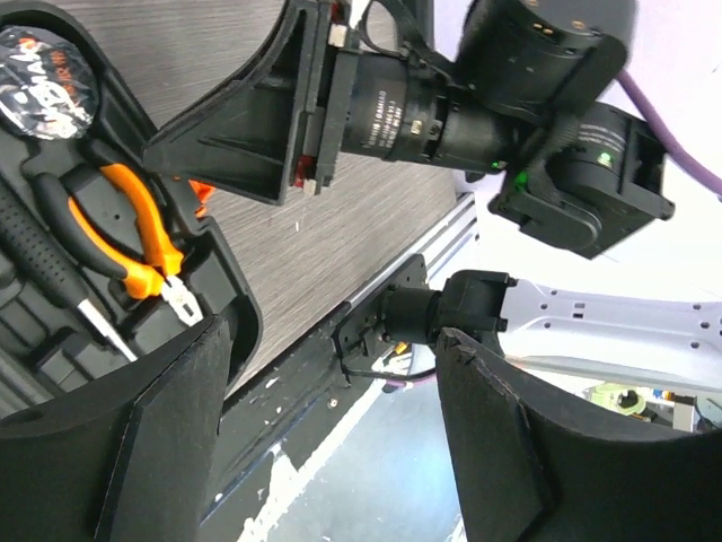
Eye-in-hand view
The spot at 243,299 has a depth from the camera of 14 inches.
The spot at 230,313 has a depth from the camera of 14 inches.
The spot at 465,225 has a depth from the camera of 31 inches.
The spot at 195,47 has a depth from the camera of 13 inches.
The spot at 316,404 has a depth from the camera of 19 inches.
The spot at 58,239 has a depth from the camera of 10 inches.
